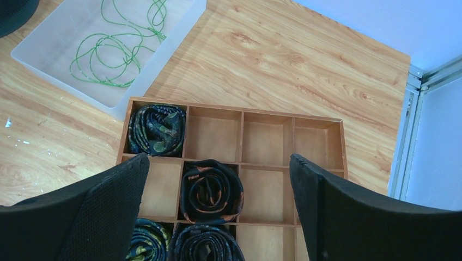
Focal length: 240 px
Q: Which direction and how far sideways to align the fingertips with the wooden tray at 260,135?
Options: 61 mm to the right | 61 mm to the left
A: 61 mm to the right
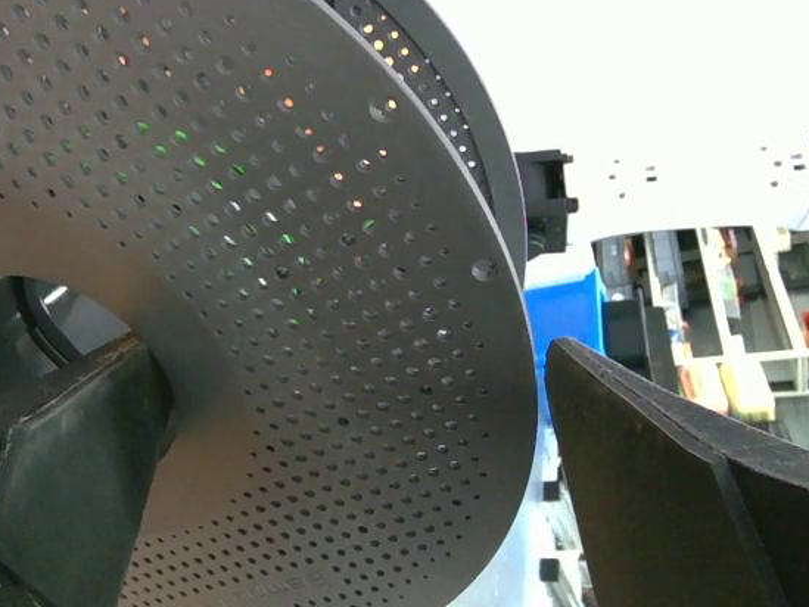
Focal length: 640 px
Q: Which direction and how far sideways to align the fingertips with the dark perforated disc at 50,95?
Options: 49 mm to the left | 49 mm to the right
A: 49 mm to the left
